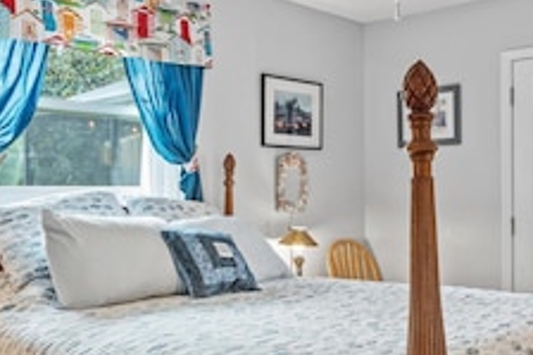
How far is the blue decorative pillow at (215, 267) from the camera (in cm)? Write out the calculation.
Edge pixels: (161, 232), (258, 288)
True span ≈ 45.4 cm
Span in the image = √((258 - 161)² + (288 - 232)²) = 112 px
Focal length ≈ 750 px
Distance = focal length × true span / span in the image = 750 × 45.4 / 112 = 304.0 cm
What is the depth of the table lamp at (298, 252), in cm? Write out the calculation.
Edge pixels: (282, 235), (303, 275)
True span ≈ 26.6 cm
Span in the image = √((303 - 282)² + (275 - 235)²) = 45 px
Distance = focal length × true span / span in the image = 750 × 26.6 / 45 = 443.3 cm
